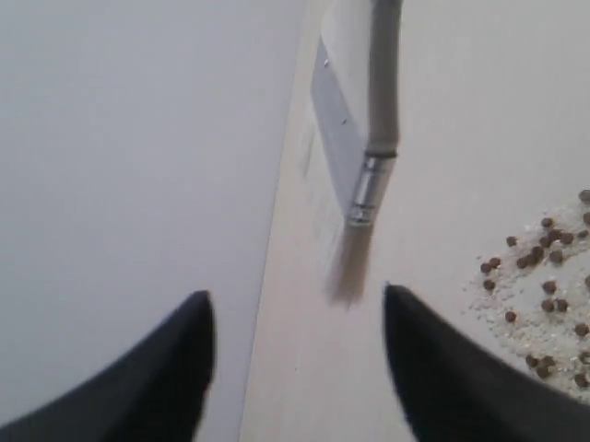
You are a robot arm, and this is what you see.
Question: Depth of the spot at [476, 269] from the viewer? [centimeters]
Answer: Roughly 35.4 cm

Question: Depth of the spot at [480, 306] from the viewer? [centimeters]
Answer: Roughly 34.4 cm

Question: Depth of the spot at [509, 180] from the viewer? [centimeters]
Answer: Roughly 34.8 cm

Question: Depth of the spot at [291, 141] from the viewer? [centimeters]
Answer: Roughly 66.0 cm

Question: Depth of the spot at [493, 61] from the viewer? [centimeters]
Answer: Roughly 38.4 cm

